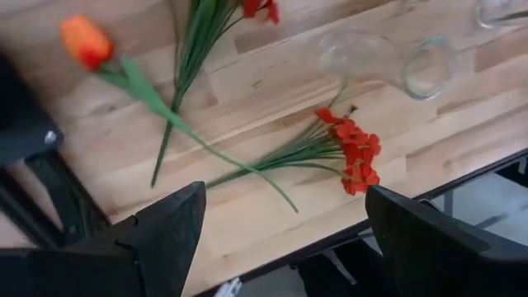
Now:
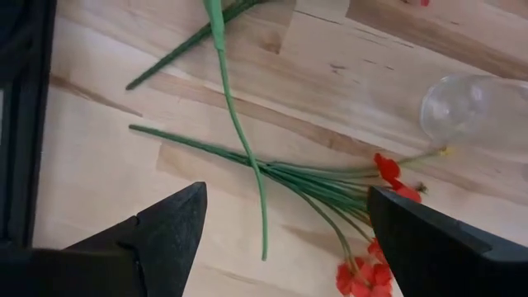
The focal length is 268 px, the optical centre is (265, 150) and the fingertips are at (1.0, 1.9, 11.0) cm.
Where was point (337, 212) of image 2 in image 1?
[315, 158]
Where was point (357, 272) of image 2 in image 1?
[351, 178]
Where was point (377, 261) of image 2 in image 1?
[359, 162]
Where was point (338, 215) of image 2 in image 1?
[318, 159]
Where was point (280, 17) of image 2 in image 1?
[203, 84]
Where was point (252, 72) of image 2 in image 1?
[212, 123]
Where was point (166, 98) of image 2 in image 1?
[178, 173]
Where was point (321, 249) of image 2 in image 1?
[324, 180]
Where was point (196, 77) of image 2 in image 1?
[184, 150]
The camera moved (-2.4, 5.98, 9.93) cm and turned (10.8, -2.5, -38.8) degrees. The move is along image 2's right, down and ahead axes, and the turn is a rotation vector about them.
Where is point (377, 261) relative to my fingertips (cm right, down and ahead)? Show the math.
Match in image 1: (359, 162)
Lens distortion: small
Corrected for the turn = (359, 162) rotated by (-10.8, 2.5, 38.8) degrees = (329, 275)
Shift in x = 329 - 377 = -48 px
Pixels from centre = 329 - 265 = 64 px
Depth = (focal length * move right - pixels from centre * move ahead) / shift = (268 * (-2.4) - 64 * 9.93) / (-48) = (-643.2 - 635.52) / (-48) = -1278.72 / (-48) = 26.6 cm
Right of the camera = (x - centre x) * depth / focal length = (377 - 265) * 26.6 / 268 = 11.1 cm
Down from the camera = (y - centre y) * depth / focal length = (261 - 150) * 26.6 / 268 = 11.0 cm
From the fingertips = (right, down, depth) - fingertips = (11.1, 11.0, 26.6) - (1.0, 1.9, 11.0) = (10.1, 9.1, 15.6) cm
Between the fingers? no
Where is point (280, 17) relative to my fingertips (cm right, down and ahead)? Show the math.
Match in image 1: (203, 84)
Lens distortion: small
Corrected for the turn = (203, 84) rotated by (-10.8, 2.5, 38.8) degrees = (253, 113)
Shift in y = 113 - 17 = 96 px
Pixels from centre = 113 - 150 = -37 px
Depth = (focal length * move down - pixels from centre * move ahead) / shift = (268 * 5.98 - (-37) * 9.93) / 96 = (1602.64 - (-367.41)) / 96 = 1970.05 / 96 = 20.5 cm
Right of the camera = (x - centre x) * depth / focal length = (280 - 265) * 20.5 / 268 = 1.1 cm
Down from the camera = (y - centre y) * depth / focal length = (17 - 150) * 20.5 / 268 = -10.2 cm
From the fingertips = (right, down, depth) - fingertips = (1.1, -10.2, 20.5) - (1.0, 1.9, 11.0) = (0.1, -12.1, 9.5) cm
Between the fingers? no
